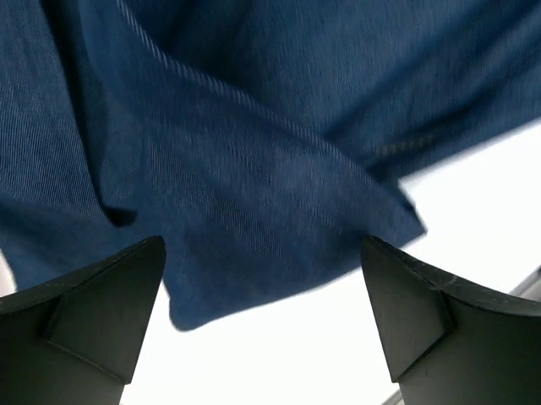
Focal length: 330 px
Q1. From where this photo was taken, how far away is point <43, 251>? Use a full sentence.
A1. Point <43, 251> lies at roughly 181 mm from the camera.

Q2. From where this photo was taken, how far away is point <411, 294>? Use a full sentence.
A2. Point <411, 294> lies at roughly 96 mm from the camera.

Q3. From where this photo was taken, how far away is point <282, 255>? Use a full sentence.
A3. Point <282, 255> lies at roughly 160 mm from the camera.

Q4. From where this photo was taken, how far away is point <384, 105>? Use a full sentence.
A4. Point <384, 105> lies at roughly 140 mm from the camera.

Q5. From where this photo was taken, how far away is point <456, 381>? Use a full sentence.
A5. Point <456, 381> lies at roughly 74 mm from the camera.

Q6. From where this photo was taken, how far away is point <515, 89>? Use a full sentence.
A6. Point <515, 89> lies at roughly 129 mm from the camera.

Q7. From where this photo was taken, how far away is point <425, 213>? Use a full sentence.
A7. Point <425, 213> appears at a camera distance of 188 mm.

Q8. Point <456, 381> and point <411, 294>: distance? Use a full sentence.
A8. The distance from point <456, 381> to point <411, 294> is 26 mm.

